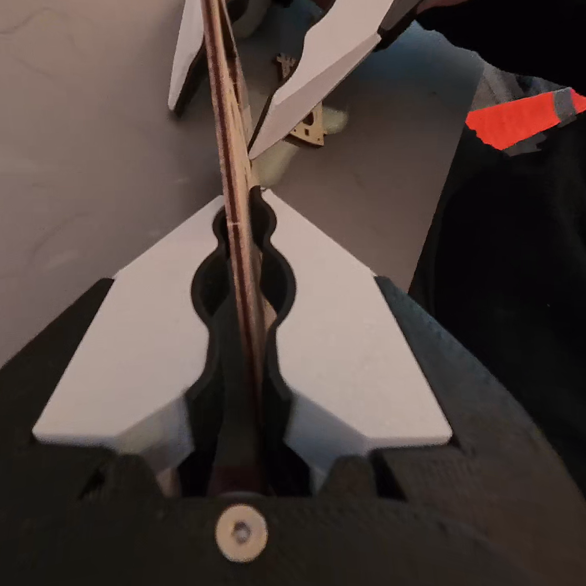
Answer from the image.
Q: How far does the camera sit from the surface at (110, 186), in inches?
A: 5.7
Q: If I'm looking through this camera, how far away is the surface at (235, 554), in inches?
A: 2.1
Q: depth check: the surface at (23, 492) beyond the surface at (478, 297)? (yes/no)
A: no
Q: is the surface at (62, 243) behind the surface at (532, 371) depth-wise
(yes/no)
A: no
